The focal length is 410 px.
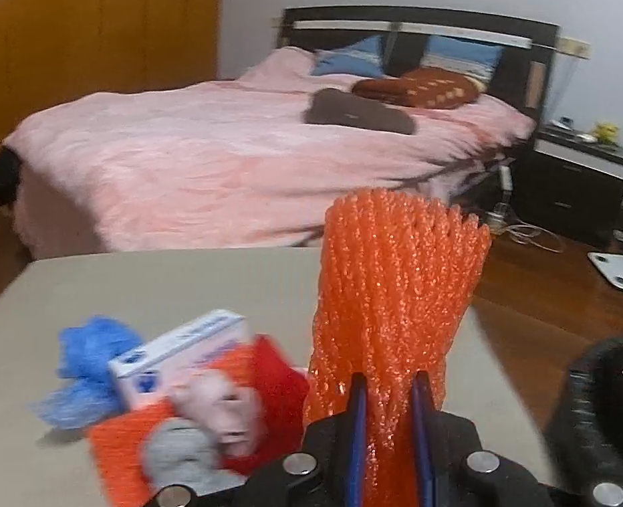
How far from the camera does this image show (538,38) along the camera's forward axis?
1698 mm

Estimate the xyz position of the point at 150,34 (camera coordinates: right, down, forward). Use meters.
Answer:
(-1.361, -1.735, 2.779)

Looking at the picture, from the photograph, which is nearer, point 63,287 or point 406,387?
point 406,387

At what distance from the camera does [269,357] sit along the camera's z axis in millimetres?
276

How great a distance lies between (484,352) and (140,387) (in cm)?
29.4

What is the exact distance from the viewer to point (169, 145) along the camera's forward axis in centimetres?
76.6

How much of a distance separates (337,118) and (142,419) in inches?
40.82

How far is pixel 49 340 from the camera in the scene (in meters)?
0.357

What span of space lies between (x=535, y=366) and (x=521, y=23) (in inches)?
70.78

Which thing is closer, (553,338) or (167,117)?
(553,338)

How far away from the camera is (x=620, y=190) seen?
142.0 centimetres

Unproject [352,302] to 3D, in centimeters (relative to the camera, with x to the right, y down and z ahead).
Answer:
(1.3, 1.5, 12.6)

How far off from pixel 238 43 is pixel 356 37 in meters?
1.279

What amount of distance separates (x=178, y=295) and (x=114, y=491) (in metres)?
0.239

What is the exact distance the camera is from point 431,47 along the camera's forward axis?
1.996 meters

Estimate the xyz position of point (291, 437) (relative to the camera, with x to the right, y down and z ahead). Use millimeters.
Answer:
(-15, 109, 229)

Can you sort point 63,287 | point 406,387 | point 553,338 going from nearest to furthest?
point 406,387, point 63,287, point 553,338

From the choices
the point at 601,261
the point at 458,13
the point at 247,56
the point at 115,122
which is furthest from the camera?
the point at 247,56

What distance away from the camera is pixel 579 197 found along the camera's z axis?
1.566 m

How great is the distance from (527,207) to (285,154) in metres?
1.422

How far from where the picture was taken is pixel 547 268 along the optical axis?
1429 millimetres

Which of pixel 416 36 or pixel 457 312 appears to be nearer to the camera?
pixel 457 312

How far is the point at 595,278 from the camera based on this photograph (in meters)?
1.360
